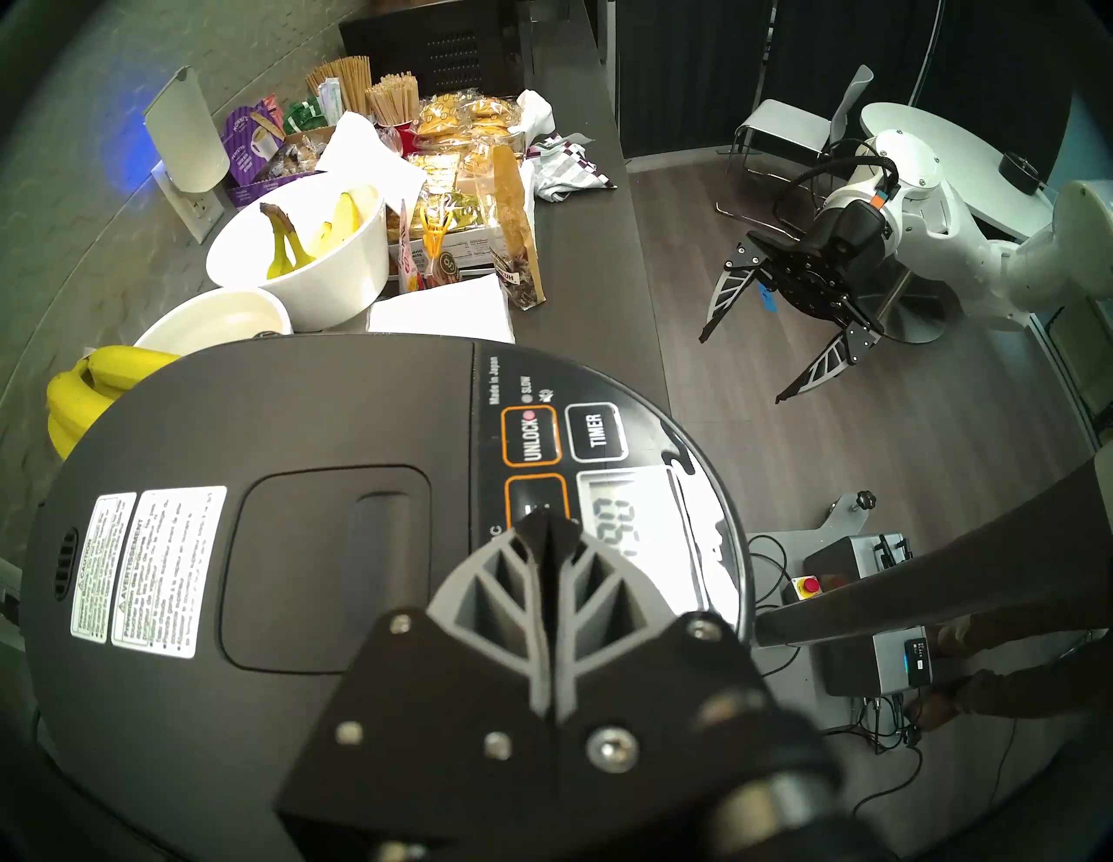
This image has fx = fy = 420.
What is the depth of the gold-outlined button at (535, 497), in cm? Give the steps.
Actual size: about 1.8 cm
Edges: (506, 501), (567, 494)
Apparent size = sqrt((567 - 506)^2 + (501 - 494)^2) = 61 px
Depth = focal length * actual size / apparent size = 420 * 1.8 / 61 = 12.4 cm
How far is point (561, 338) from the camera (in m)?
0.59
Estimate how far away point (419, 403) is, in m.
0.14
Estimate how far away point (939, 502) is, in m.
1.29
